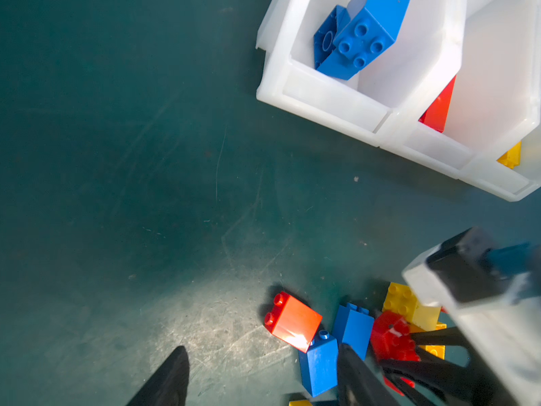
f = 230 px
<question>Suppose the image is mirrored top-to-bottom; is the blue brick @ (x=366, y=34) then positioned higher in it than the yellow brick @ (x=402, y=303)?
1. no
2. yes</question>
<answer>1. no</answer>
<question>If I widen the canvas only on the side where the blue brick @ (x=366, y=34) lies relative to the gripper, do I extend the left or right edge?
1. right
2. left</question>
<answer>1. right</answer>
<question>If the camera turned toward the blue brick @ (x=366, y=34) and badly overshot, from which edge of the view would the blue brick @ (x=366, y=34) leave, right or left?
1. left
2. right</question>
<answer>1. left</answer>
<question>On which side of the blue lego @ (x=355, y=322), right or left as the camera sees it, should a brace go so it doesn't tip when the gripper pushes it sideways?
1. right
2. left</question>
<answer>1. right</answer>
